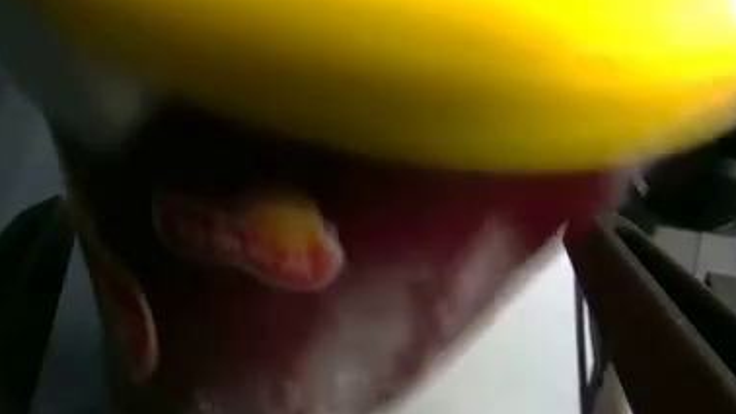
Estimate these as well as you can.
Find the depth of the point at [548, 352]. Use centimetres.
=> 143.1 cm
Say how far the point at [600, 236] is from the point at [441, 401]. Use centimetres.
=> 123.3 cm
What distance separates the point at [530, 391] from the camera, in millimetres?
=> 1365 mm
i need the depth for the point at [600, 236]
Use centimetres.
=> 12.2 cm
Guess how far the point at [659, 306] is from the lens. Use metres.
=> 0.105 m
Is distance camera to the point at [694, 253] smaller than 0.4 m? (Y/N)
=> N
